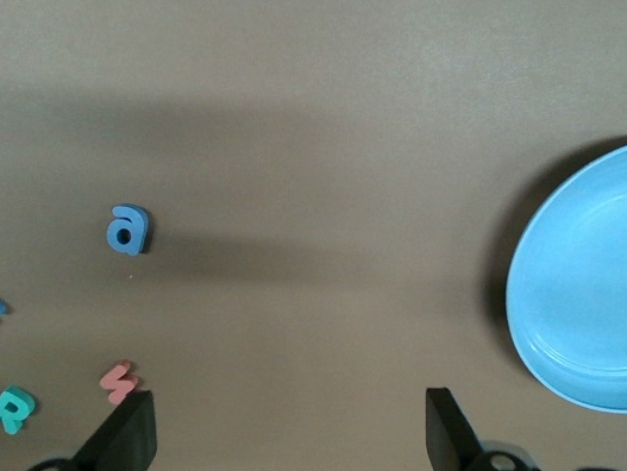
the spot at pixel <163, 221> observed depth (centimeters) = 32
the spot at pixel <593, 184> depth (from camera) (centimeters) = 30
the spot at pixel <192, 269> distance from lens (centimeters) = 33
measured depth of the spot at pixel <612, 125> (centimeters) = 29
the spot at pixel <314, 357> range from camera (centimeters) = 35
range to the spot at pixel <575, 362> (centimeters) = 34
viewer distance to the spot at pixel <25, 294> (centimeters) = 33
